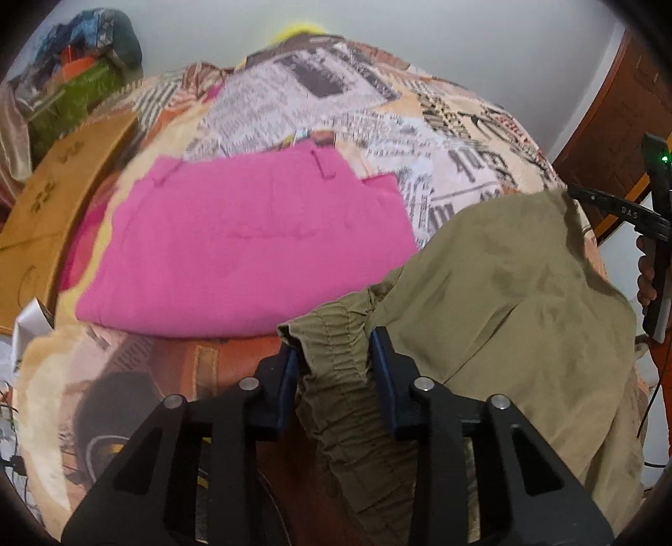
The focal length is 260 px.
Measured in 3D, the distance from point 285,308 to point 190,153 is 273mm.
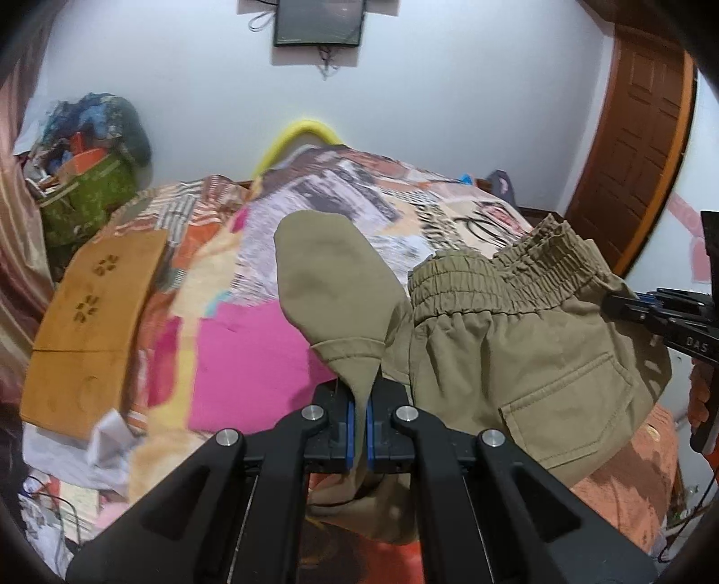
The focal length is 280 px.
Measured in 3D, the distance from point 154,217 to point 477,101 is 1694mm.
